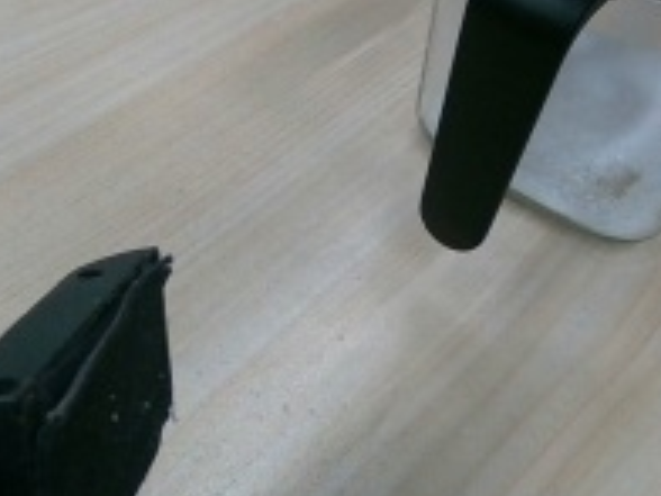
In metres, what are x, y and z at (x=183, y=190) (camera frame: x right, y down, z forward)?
(-0.035, -0.014, 0.180)

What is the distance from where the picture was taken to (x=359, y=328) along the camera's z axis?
6.23 inches

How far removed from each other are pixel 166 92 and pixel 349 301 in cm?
8.2

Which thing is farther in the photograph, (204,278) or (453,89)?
(204,278)

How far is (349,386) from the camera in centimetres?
15.0

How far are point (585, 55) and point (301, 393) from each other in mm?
87

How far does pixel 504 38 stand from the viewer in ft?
0.380

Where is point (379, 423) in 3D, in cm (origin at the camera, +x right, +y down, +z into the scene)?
(1.0, 3.5, 14.5)

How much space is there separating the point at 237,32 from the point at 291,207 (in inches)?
2.74

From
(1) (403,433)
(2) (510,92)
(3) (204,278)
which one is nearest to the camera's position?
(2) (510,92)

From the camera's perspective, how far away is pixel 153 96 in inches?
7.84

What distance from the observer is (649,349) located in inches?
6.22

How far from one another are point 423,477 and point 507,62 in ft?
0.255

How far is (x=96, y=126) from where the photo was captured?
0.192 meters

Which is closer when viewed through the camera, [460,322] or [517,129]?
[517,129]

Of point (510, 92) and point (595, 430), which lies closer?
point (510, 92)

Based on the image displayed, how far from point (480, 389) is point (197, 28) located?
0.445 ft

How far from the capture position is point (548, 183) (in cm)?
16.8

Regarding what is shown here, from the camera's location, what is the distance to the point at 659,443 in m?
0.145

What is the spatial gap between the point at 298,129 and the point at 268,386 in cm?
7.4

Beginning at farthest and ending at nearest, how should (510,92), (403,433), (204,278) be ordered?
(204,278)
(403,433)
(510,92)

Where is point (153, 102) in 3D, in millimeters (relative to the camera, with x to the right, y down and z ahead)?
(-47, -39, 198)

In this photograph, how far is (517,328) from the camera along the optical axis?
0.524 ft
